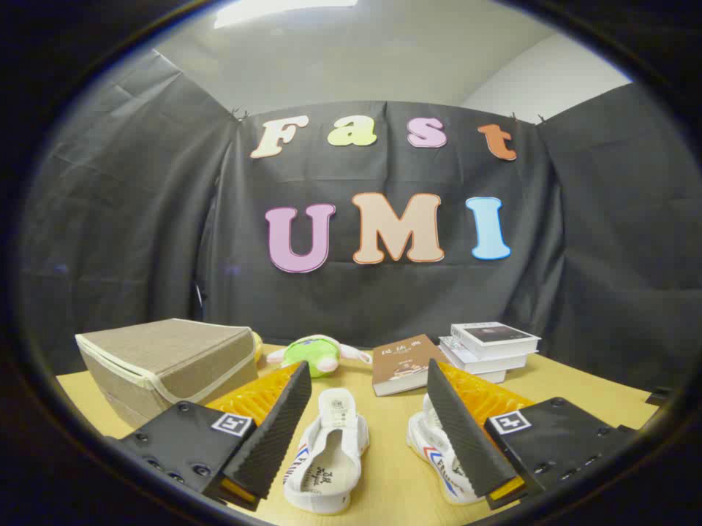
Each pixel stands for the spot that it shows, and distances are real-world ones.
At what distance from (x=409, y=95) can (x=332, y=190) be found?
3.049 ft

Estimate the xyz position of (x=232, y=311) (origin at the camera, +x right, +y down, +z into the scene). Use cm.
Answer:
(-53.8, 24.1, 96.3)

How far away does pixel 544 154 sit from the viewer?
0.869 metres

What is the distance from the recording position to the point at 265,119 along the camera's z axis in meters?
1.097

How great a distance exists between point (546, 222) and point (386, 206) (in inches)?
31.10

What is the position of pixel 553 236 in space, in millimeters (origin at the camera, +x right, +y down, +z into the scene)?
(942, -160, 822)

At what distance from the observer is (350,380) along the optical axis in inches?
20.02

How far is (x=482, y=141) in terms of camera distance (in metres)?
0.955

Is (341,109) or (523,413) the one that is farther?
(341,109)

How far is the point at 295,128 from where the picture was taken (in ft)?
3.493

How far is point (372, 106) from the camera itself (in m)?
1.050

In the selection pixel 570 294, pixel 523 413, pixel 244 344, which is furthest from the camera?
pixel 570 294

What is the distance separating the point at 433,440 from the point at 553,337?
3.281 ft

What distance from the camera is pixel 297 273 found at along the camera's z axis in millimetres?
975

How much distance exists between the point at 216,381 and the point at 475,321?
3.045 feet

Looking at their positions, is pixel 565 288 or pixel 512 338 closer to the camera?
pixel 512 338

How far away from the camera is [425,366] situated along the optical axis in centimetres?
45.0

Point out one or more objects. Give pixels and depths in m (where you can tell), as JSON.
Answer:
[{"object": "white wall", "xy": [545, 79]}, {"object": "brown book", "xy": [407, 366], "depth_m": 0.480}, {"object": "light wooden table", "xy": [391, 474]}, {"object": "box", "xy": [169, 366]}, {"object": "pale ceiling", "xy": [371, 66]}]
